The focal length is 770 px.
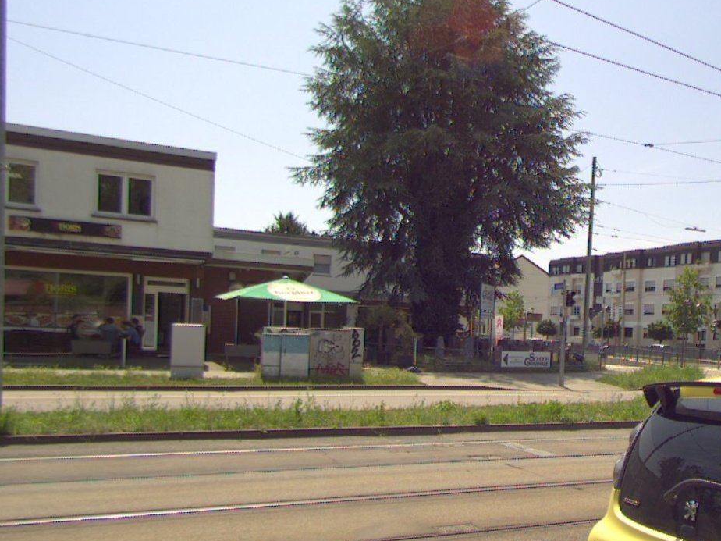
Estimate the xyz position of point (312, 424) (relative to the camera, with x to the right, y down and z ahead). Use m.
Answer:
(-0.64, 2.05, 10.86)

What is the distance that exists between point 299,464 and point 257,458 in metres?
0.66

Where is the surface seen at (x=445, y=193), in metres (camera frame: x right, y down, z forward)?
(4.19, -3.59, 37.55)

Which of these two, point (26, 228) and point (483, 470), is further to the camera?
point (26, 228)

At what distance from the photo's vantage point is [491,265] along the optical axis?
3963 centimetres

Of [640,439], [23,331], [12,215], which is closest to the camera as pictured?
[640,439]

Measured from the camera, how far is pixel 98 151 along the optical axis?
89.0 ft

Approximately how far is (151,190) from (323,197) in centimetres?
1371

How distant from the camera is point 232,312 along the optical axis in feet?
102

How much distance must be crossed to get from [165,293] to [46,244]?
8.07 m

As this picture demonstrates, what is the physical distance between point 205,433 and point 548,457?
4443mm

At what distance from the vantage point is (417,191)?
37.1 metres

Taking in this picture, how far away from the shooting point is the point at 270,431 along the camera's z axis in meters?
10.7

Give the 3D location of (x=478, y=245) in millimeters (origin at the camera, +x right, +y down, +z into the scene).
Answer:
(5490, -1133, 35609)

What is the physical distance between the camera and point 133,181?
103 ft

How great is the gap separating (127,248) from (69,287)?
3036mm

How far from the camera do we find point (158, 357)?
26811 millimetres

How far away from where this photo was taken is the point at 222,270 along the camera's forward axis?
31294 mm

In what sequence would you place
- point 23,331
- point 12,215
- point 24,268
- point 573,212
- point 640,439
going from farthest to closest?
1. point 573,212
2. point 24,268
3. point 23,331
4. point 12,215
5. point 640,439

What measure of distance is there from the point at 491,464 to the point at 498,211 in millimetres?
27026

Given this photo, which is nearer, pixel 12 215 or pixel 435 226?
pixel 12 215

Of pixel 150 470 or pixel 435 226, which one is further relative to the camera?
pixel 435 226

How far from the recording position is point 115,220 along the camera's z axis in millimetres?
26988
